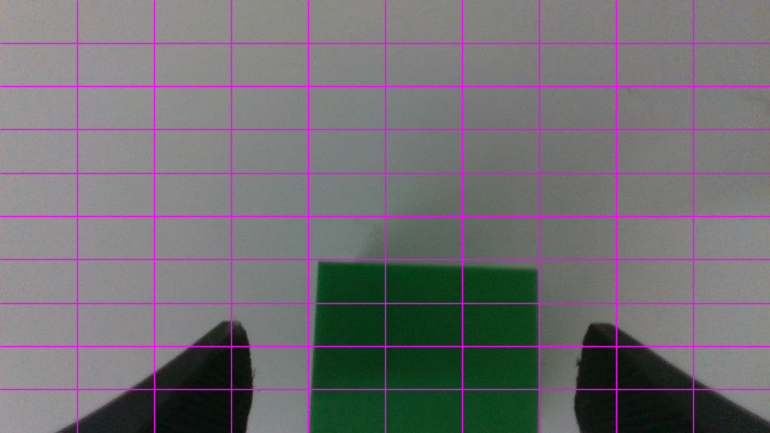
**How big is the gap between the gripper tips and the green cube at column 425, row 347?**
About 1.6 centimetres.

